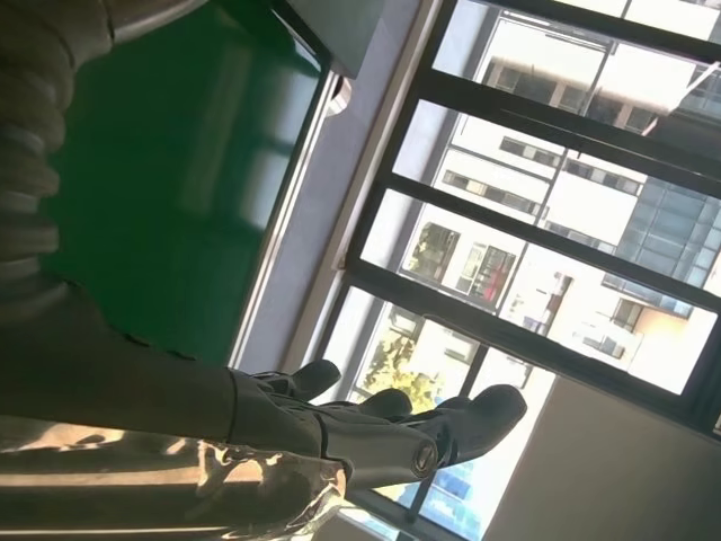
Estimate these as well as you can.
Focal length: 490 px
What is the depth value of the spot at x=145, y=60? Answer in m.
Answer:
I'd say 0.523 metres.
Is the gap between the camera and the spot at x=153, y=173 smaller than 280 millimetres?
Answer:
no
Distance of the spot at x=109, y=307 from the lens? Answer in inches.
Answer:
23.5 inches, roughly.
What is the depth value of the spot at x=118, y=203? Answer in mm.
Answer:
Somewhere near 557 millimetres.
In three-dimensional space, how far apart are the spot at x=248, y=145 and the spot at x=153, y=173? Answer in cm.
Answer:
17.1 centimetres
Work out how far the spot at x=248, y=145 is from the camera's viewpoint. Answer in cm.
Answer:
Roughly 72.3 centimetres.
